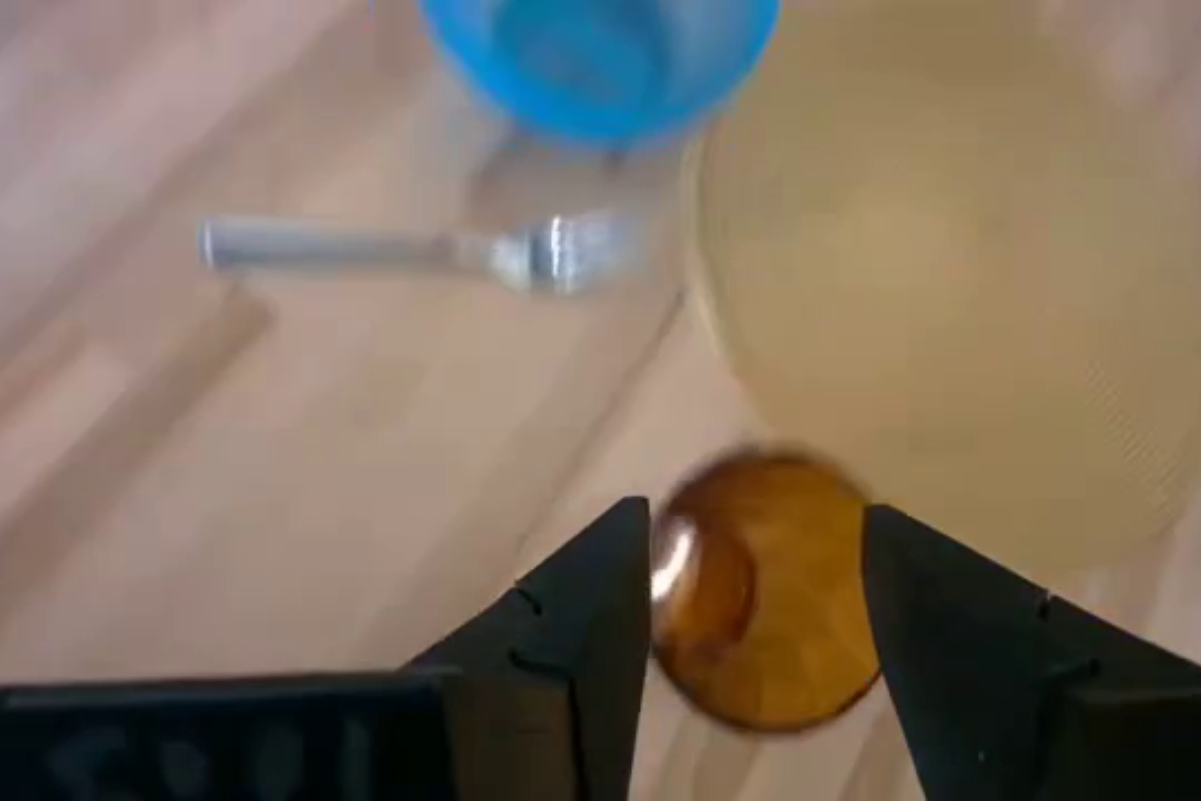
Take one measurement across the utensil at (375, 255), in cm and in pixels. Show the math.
Physical span ~ 18.6 cm
Opposite edges: (205, 258), (643, 252)
Span in the image = sqrt((643 - 205)**2 + (258 - 252)**2) = 438 px
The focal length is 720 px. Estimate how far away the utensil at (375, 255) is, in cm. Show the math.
Depth = focal length * physical span / span in the image = 720 * 18.6 / 438 = 30.6 cm
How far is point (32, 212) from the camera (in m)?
0.284
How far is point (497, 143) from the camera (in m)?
0.338
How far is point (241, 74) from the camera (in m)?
0.315
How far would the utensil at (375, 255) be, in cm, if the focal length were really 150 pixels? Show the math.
Depth = focal length * physical span / span in the image = 150 * 18.6 / 438 = 6.4 cm
